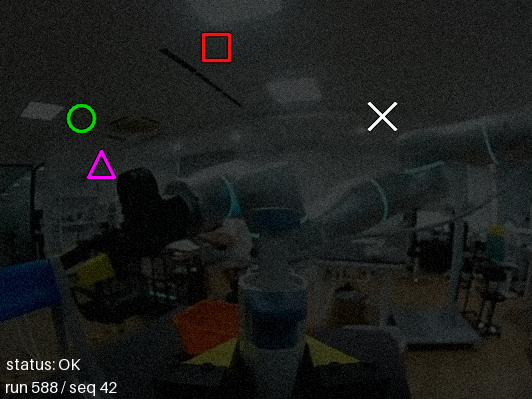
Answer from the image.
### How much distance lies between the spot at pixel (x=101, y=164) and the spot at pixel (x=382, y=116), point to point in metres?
5.14 m

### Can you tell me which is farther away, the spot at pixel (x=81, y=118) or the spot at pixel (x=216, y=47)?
the spot at pixel (x=81, y=118)

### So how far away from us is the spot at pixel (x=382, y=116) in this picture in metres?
3.42 m

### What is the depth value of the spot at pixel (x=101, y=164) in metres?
4.39 m

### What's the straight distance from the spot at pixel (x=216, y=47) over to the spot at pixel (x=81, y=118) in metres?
2.54 m

